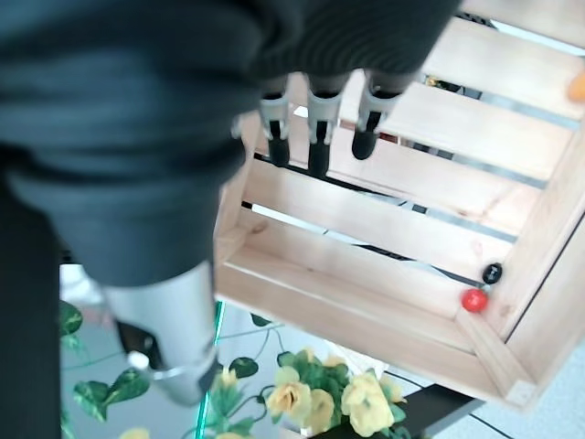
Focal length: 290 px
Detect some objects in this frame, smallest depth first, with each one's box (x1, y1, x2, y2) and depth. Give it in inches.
1. orange object: [568, 71, 585, 102]; 10.0 in
2. black ball: [483, 262, 503, 284]; 12.2 in
3. red ball: [462, 288, 488, 313]; 12.4 in
4. wooden crate: [216, 0, 585, 409]; 12.5 in

